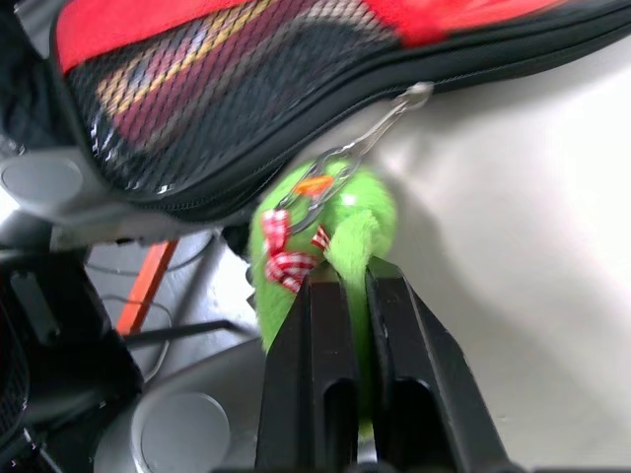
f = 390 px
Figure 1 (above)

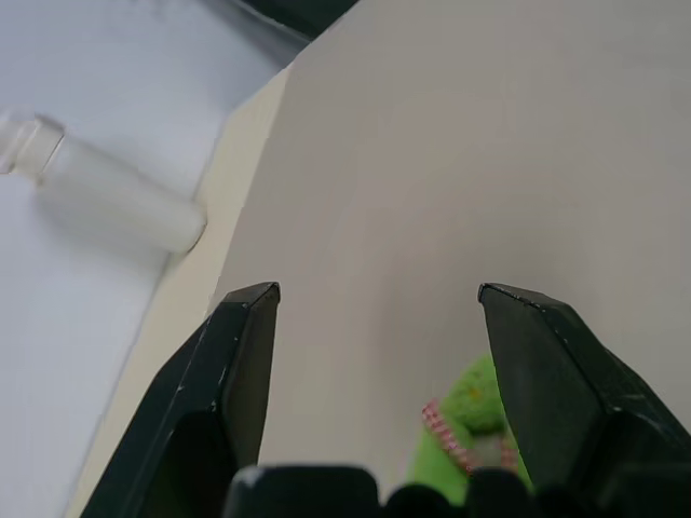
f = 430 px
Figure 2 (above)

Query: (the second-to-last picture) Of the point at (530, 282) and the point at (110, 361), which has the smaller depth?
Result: It looks like the point at (530, 282) is nearer.
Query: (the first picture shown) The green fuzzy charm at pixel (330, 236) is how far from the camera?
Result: Roughly 9.7cm.
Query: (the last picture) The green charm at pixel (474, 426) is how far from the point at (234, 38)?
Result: Roughly 84.0cm.
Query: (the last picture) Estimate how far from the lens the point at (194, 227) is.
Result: It's about 57.8cm away.
